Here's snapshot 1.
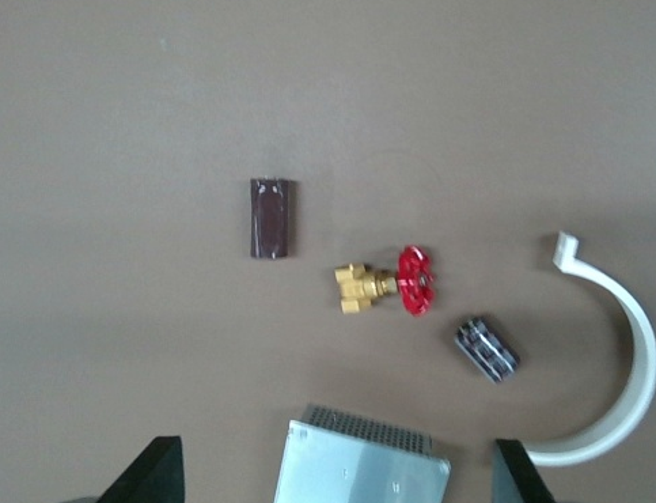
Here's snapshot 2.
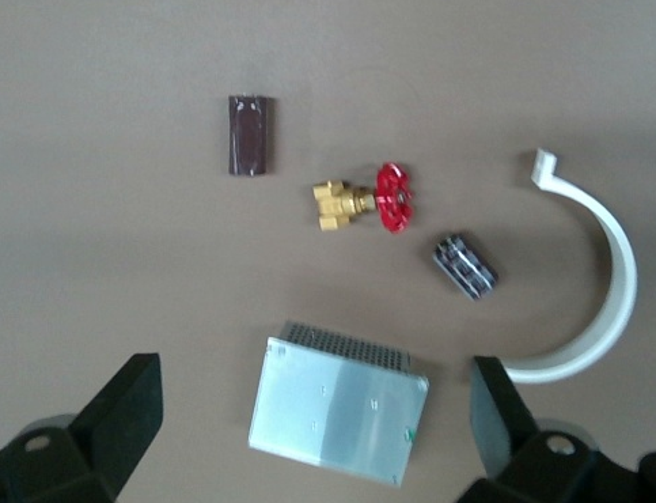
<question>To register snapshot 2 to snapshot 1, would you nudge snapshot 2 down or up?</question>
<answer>Down</answer>
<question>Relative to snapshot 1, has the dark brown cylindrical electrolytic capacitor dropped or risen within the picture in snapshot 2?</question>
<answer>Risen</answer>
